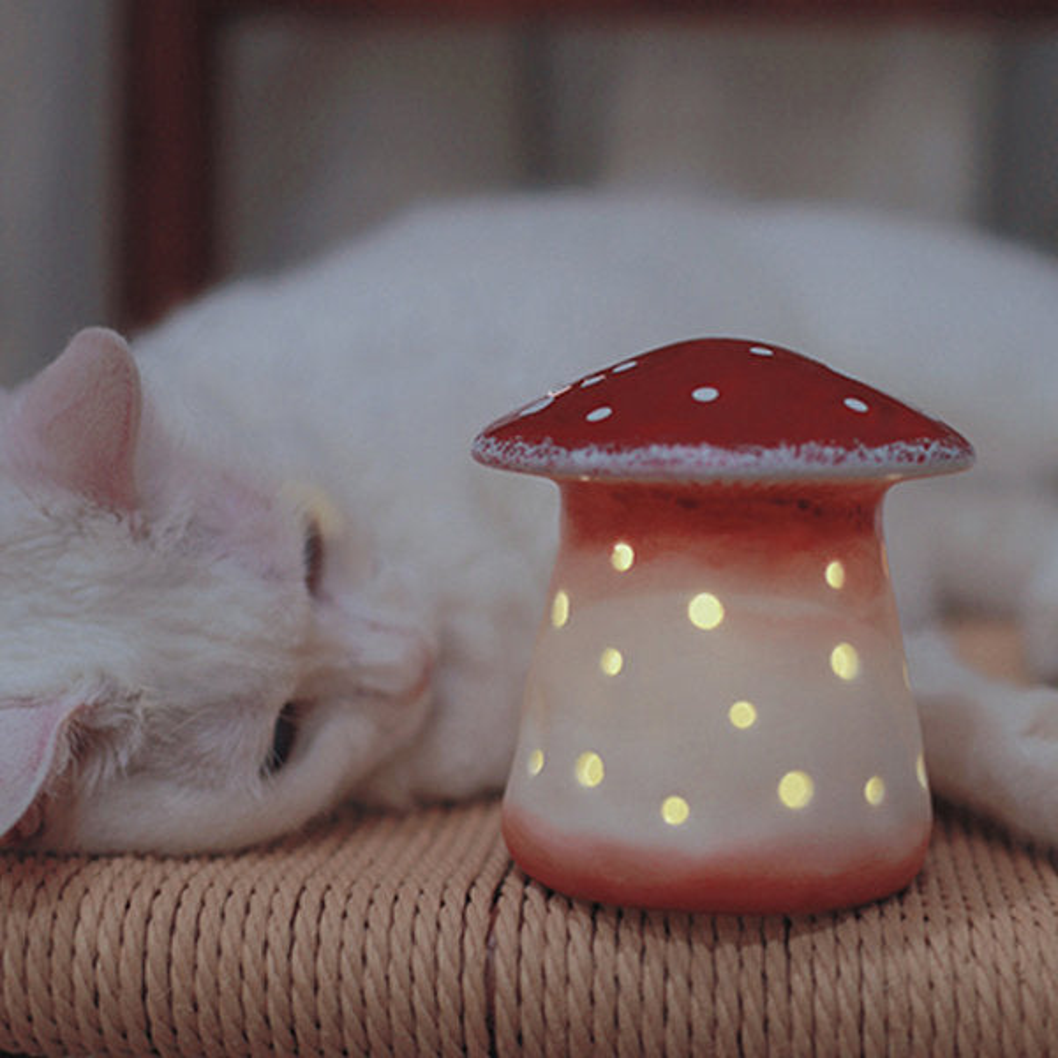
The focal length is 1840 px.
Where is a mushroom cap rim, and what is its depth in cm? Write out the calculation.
Position in the image: (729, 461)
Edge pixels: (475, 457), (972, 461)
Size in pixels = √((972 − 475)² + (461 − 457)²) = 497 px
Physical size ≈ 10.6 cm
Distance = focal length × physical size ÷ size in pixels = 1840 × 10.6 ÷ 497 = 39.2 cm
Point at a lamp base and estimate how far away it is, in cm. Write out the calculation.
Position in the image: (707, 871)
Edge pixels: (514, 857), (908, 882)
Size in pixels = √((908 − 514)² + (882 − 857)²) = 395 px
Physical size ≈ 8.9 cm
Distance = focal length × physical size ÷ size in pixels = 1840 × 8.9 ÷ 395 = 41.5 cm
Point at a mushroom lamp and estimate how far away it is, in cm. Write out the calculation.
Position in the image: (722, 635)
Edge pixels: (722, 339), (722, 910)
Size in pixels = 910 − 339 = 571 px
Physical size ≈ 12.8 cm
Distance = focal length × physical size ÷ size in pixels = 1840 × 12.8 ÷ 571 = 41.2 cm
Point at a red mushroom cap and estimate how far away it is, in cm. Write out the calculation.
Position in the image: (720, 424)
Edge pixels: (487, 427), (967, 441)
Size in pixels = √((967 − 487)² + (441 − 427)²) = 480 px
Physical size ≈ 10.4 cm
Distance = focal length × physical size ÷ size in pixels = 1840 × 10.4 ÷ 480 = 39.9 cm
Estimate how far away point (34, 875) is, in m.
0.46
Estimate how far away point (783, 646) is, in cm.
41.1
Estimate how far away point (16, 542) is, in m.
0.47
